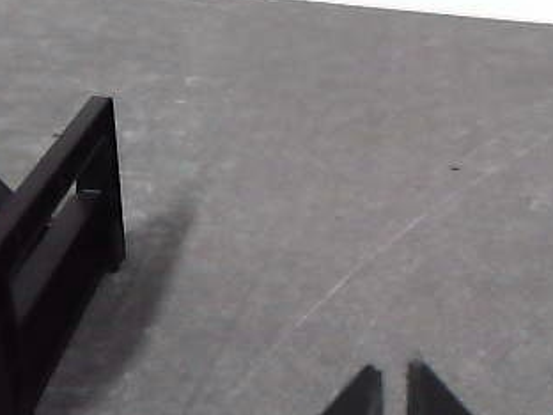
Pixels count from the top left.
The range offset of the surface at (215, 169) beyond the surface at (431, 321) is 10.9 cm.
The z-distance from the camera to the surface at (149, 82) is 54.5 cm.
The image puts the surface at (543, 229) at a depth of 40.4 cm.
